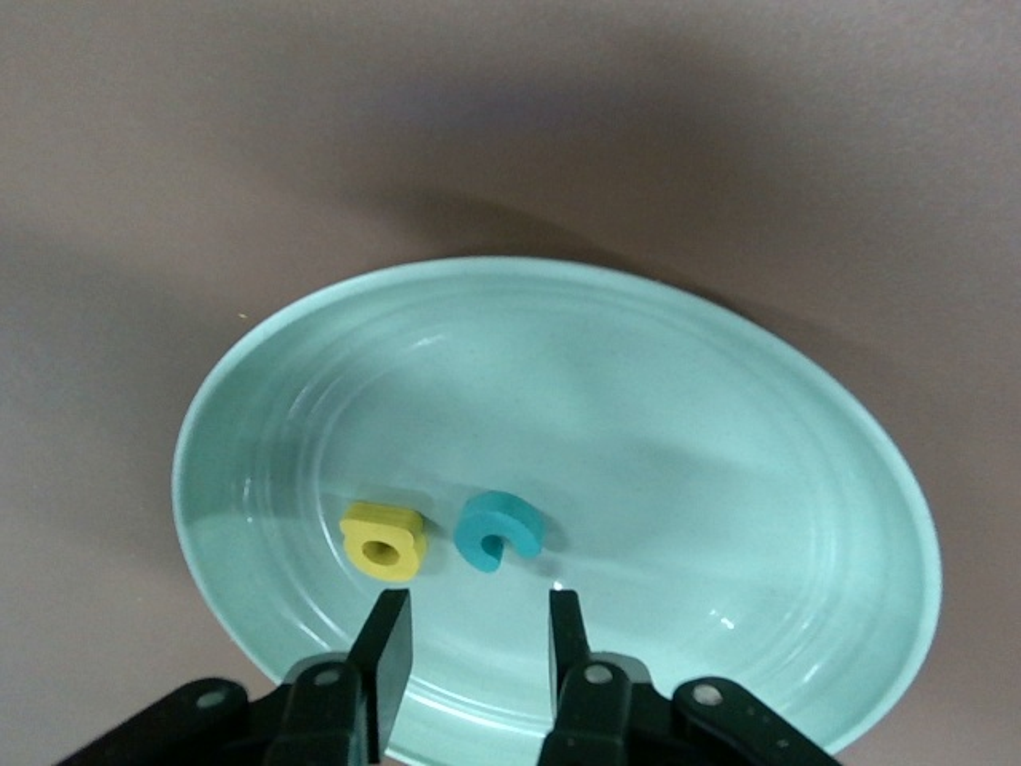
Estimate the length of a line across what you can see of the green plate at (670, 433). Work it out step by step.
True span ≈ 18.3 cm
Edge pixels: (175, 525), (923, 494)
Span in the image = √((923 - 175)² + (525 - 494)²) = 749 px
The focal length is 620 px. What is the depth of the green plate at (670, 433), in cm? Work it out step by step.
Distance = focal length × true span / span in the image = 620 × 18.3 / 749 = 15.1 cm
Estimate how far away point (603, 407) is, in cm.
15.5
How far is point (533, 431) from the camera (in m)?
0.162
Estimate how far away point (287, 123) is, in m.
0.135
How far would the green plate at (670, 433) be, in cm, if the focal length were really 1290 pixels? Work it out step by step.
Distance = focal length × true span / span in the image = 1290 × 18.3 / 749 = 31.5 cm
